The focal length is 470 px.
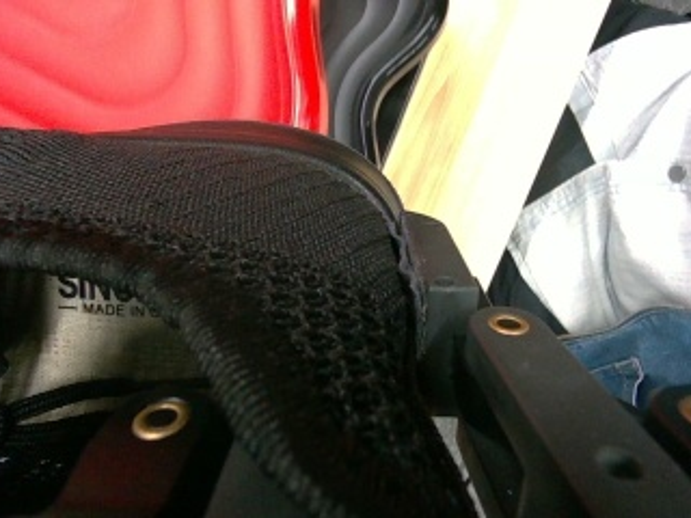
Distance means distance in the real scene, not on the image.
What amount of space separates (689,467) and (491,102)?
480 mm

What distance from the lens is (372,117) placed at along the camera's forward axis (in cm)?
40.6

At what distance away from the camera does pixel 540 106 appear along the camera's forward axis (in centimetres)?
47.4

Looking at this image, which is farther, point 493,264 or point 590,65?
point 590,65

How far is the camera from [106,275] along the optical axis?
2.66 inches

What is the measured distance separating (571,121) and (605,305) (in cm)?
21.3

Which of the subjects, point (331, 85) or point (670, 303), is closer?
point (331, 85)

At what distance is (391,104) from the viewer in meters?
0.468

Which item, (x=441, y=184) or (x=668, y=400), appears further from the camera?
(x=441, y=184)

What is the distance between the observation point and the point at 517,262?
1.820 ft

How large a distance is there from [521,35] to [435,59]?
0.293 feet

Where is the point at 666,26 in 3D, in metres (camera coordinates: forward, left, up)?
(0.504, -0.352, 0.255)

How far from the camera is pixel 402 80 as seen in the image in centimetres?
46.7

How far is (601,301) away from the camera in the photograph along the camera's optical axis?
1.669ft

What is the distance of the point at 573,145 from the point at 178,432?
22.57 inches

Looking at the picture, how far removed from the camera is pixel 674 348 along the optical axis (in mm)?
414

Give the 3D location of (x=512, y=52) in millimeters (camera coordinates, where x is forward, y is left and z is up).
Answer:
(476, -172, 212)
